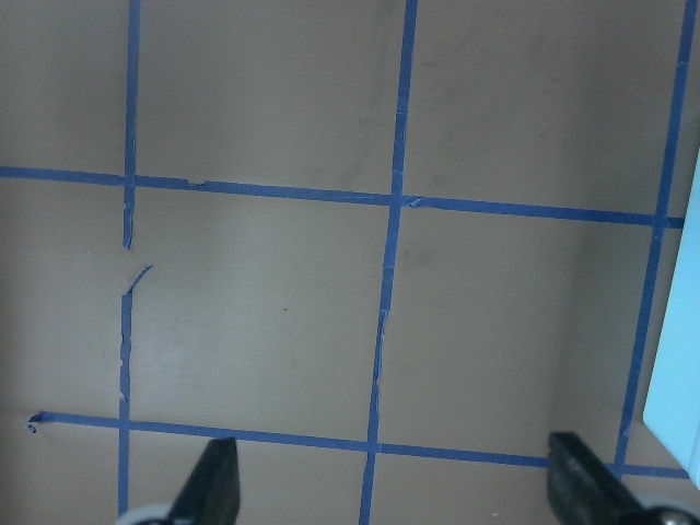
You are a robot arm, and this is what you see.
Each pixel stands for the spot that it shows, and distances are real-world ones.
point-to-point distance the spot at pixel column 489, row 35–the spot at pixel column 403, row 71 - 8.0cm.
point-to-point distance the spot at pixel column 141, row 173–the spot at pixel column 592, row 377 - 46.1cm.
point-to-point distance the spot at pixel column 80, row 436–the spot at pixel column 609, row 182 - 56.2cm.
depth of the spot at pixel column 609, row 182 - 45.3cm.
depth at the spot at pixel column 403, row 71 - 44.7cm.
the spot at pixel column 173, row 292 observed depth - 48.3cm.
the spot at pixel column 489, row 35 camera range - 44.0cm.
